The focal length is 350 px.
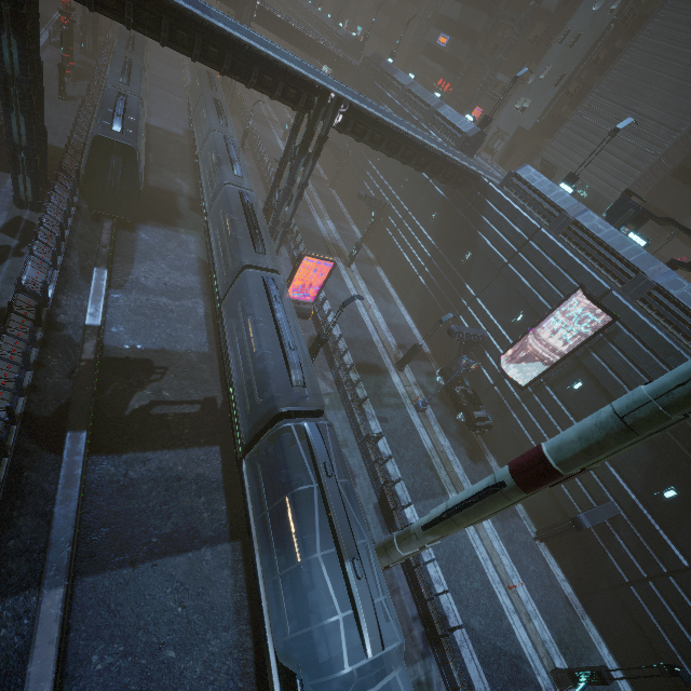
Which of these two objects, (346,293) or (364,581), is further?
(346,293)

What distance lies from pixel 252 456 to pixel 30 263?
13887mm

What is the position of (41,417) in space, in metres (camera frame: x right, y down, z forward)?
(-11.78, 2.78, 13.39)

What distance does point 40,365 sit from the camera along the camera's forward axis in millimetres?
14250

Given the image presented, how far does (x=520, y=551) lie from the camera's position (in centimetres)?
1928

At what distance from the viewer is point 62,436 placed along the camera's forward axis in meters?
13.6

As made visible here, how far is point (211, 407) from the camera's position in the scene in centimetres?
1748

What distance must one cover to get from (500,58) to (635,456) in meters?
42.3

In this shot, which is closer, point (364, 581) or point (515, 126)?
point (364, 581)

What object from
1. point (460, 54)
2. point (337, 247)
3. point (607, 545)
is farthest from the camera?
point (460, 54)

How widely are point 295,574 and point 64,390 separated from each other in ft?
40.2

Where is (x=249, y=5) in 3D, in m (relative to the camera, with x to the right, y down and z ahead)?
(-10.74, -38.18, 38.84)

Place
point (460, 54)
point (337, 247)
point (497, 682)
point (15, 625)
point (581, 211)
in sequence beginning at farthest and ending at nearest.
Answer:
point (460, 54) → point (337, 247) → point (581, 211) → point (497, 682) → point (15, 625)

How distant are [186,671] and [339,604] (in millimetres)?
5567

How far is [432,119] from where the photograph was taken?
3144cm

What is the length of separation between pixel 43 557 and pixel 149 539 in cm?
300

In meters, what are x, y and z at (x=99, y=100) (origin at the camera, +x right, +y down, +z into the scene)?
(-20.98, -20.89, 29.52)

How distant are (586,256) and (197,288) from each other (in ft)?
78.6

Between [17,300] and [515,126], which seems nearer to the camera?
[17,300]

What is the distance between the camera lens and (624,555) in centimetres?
1731

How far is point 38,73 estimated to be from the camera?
55.6ft

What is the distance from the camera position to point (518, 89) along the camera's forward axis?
37.8 meters

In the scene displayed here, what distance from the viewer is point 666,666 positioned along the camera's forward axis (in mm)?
12406
